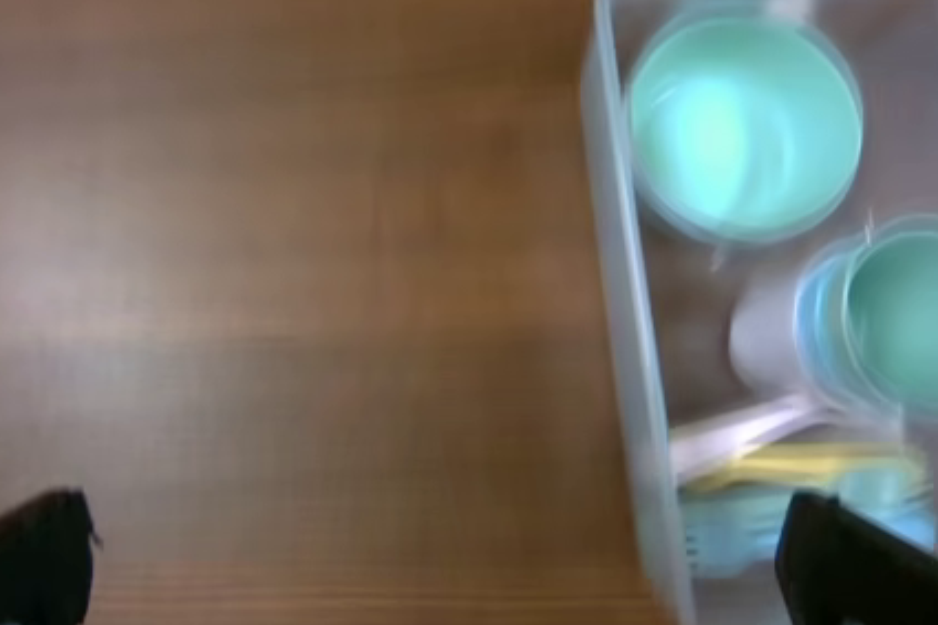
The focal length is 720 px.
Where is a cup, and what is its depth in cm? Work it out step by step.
Position in the image: (740, 96)
Edge pixels: (744, 18), (744, 241)
Apparent size = 241 - 18 = 223 px
Real size: about 11.8 cm
Distance = focal length * real size / apparent size = 720 * 11.8 / 223 = 38.1 cm
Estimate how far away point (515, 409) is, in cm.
39.5
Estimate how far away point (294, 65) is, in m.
0.43
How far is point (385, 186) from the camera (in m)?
0.42
